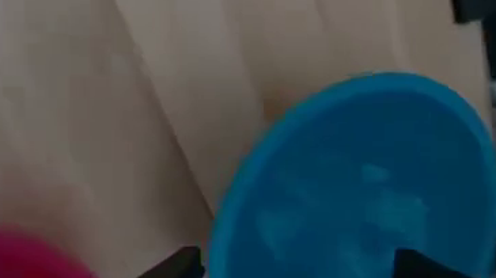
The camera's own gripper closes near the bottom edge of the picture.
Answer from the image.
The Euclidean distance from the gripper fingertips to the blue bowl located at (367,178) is 13.6 cm.
